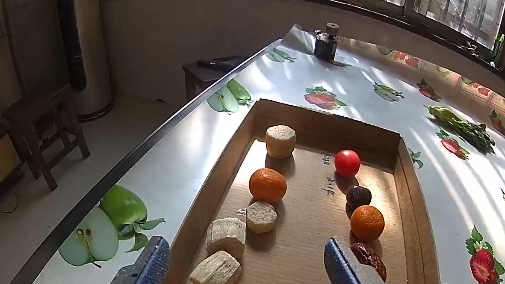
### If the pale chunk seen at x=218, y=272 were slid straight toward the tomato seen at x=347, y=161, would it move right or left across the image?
right

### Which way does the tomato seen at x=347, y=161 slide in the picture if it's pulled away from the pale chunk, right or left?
right

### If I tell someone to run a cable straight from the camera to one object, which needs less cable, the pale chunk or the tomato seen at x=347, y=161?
the pale chunk

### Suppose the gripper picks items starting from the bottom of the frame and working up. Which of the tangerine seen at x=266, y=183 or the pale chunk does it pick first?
the pale chunk

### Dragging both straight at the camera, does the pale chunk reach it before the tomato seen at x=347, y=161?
yes

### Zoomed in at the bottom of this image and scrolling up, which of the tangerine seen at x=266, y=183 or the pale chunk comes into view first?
the pale chunk

